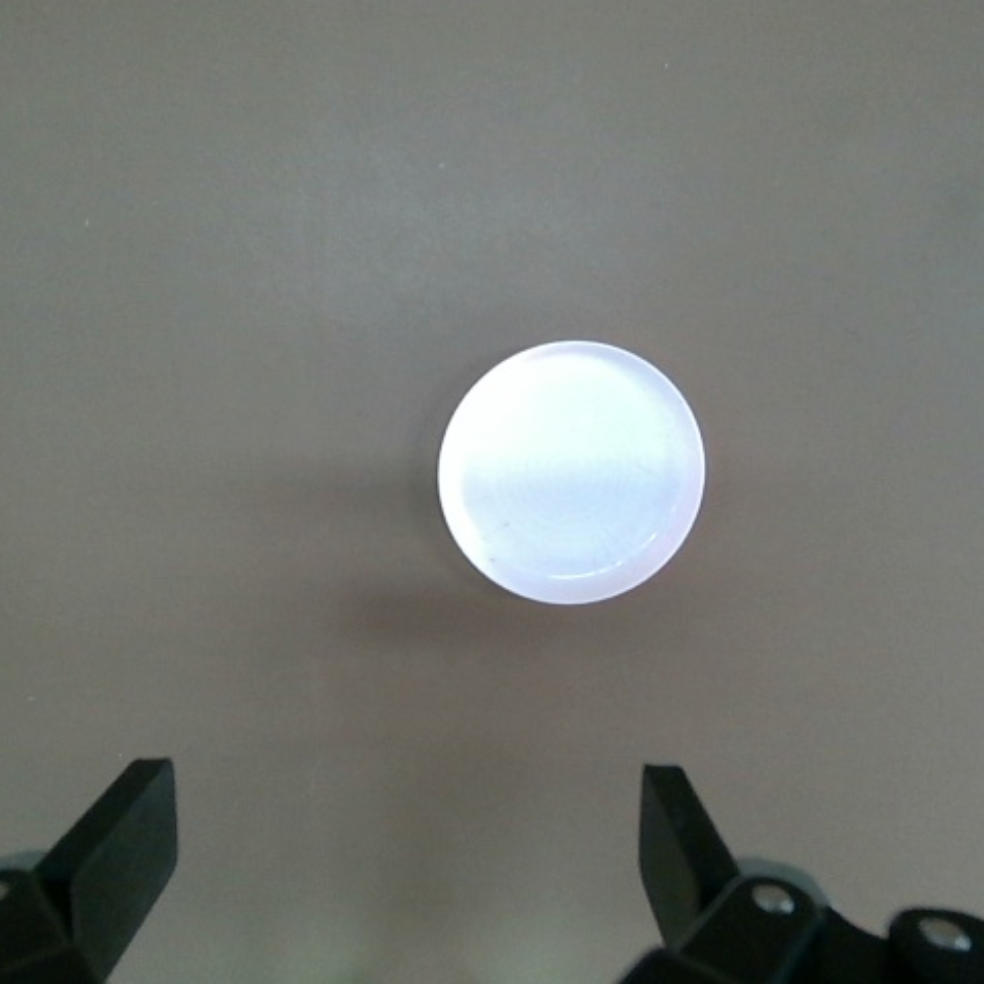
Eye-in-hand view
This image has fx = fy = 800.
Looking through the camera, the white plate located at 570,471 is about 0.563 m away.
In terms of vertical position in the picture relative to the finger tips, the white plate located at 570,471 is further up.
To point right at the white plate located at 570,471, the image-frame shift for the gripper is up.
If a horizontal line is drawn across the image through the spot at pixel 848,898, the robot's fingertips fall above it.
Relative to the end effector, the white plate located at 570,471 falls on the right.
